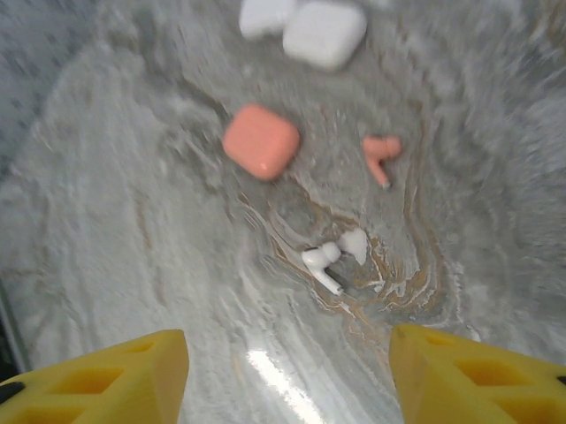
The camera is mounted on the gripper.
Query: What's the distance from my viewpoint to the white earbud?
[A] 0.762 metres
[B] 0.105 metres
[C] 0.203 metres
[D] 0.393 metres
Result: C
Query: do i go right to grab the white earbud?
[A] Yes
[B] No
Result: A
